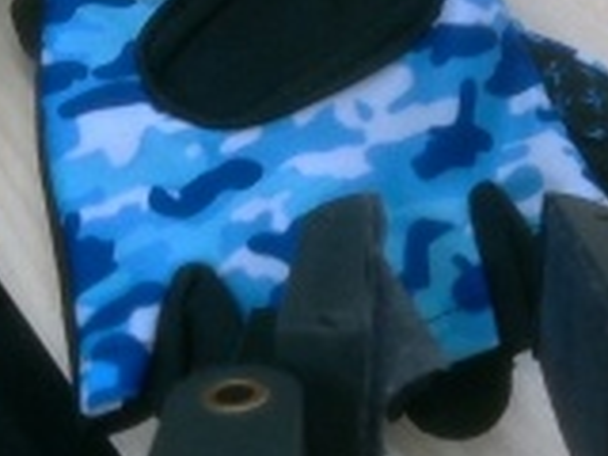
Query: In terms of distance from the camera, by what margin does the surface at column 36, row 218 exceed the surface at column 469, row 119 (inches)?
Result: 1.3 inches
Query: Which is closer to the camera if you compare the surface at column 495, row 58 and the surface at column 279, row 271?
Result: The surface at column 279, row 271
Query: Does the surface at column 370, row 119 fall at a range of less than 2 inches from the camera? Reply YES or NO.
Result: NO
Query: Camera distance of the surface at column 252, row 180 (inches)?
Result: 5.3 inches
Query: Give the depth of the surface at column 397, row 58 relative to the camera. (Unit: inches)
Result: 5.4 inches
